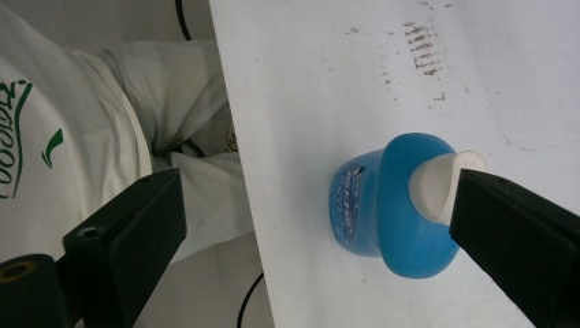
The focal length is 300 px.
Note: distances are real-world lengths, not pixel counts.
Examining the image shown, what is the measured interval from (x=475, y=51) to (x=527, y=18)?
8.5 cm

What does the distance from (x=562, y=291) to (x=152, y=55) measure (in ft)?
1.725

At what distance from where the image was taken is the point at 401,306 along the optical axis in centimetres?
30.8

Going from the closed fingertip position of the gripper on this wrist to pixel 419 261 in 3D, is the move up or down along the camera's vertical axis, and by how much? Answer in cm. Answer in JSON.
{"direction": "down", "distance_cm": 4.4}

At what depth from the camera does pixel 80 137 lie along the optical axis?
14.66 inches

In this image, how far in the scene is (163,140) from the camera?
0.492 metres

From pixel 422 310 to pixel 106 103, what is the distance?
47.0cm

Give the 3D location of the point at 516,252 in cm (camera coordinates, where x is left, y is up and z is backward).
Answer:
(-5.7, -2.2, -7.3)

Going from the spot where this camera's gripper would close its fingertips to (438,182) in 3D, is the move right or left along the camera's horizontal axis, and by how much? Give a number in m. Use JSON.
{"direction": "right", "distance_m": 0.058}

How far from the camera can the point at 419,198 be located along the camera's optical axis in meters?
0.139

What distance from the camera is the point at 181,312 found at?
0.957 metres

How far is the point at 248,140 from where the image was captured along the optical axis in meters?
0.331

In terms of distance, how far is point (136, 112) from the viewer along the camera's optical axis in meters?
0.452

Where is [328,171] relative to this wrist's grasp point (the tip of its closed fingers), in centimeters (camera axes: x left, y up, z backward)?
(-3.5, 0.1, -21.6)

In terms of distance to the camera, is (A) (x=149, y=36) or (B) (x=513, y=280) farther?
(A) (x=149, y=36)

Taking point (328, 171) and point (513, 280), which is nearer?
point (513, 280)

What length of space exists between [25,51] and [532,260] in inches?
19.28

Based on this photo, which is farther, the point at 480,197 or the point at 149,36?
the point at 149,36

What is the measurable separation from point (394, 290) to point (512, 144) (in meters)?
0.217

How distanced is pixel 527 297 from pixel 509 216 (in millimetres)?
19

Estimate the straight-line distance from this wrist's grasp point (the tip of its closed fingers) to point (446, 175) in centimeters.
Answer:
6.3

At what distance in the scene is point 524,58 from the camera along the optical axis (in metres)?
0.360

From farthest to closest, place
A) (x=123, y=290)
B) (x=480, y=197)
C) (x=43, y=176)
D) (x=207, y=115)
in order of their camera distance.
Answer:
(x=207, y=115)
(x=43, y=176)
(x=480, y=197)
(x=123, y=290)

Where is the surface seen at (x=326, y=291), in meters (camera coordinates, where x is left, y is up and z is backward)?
(-0.039, -0.132, -0.308)

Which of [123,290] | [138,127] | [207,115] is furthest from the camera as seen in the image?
[207,115]

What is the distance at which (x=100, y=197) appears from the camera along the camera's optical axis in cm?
38.0

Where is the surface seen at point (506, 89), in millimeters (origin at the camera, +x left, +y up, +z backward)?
(-261, 90, -353)
